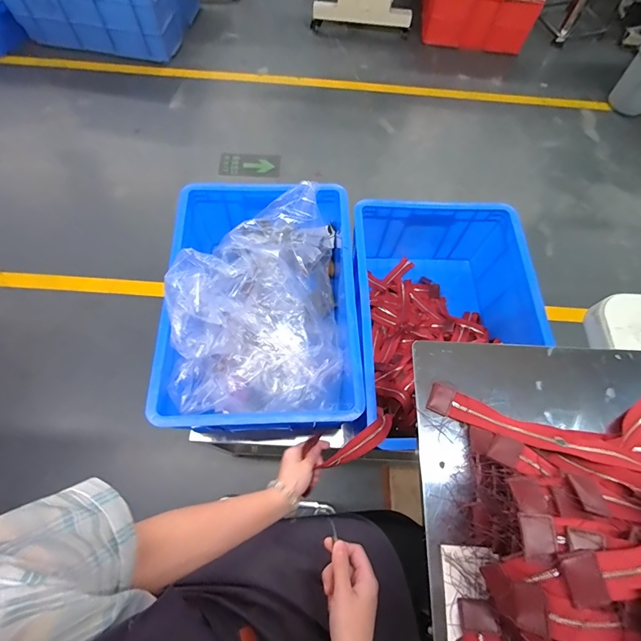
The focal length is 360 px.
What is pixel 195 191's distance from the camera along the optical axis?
2.568ft

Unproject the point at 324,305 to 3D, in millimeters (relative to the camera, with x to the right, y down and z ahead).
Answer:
(10, -37, 869)

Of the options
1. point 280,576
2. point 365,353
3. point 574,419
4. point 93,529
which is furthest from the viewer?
point 365,353

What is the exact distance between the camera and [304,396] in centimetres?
73.7

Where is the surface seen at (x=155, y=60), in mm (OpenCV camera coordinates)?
(-936, -1479, 2036)

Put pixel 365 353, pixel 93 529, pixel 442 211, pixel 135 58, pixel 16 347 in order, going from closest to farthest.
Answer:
pixel 93 529 < pixel 365 353 < pixel 442 211 < pixel 16 347 < pixel 135 58

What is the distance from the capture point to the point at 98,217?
191.9 cm

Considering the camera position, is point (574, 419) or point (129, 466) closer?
point (574, 419)

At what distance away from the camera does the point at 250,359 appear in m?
0.738

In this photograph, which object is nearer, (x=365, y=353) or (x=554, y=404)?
(x=554, y=404)

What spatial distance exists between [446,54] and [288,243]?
6.971 feet

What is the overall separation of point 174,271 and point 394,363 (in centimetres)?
47.9

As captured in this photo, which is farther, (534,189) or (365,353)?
(534,189)

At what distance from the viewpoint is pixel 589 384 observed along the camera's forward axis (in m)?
0.449

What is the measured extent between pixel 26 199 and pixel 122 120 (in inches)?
25.08

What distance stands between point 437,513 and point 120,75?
2544mm

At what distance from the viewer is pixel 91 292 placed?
1489 millimetres

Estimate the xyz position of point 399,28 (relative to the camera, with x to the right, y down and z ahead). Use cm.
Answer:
(47.9, -177.7, 217.4)

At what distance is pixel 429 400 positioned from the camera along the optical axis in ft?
1.418

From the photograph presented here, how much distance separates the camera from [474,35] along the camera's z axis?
2.140 meters

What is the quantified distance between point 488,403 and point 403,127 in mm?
1833

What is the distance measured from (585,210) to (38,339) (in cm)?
243.6

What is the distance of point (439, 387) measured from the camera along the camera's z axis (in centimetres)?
43.8
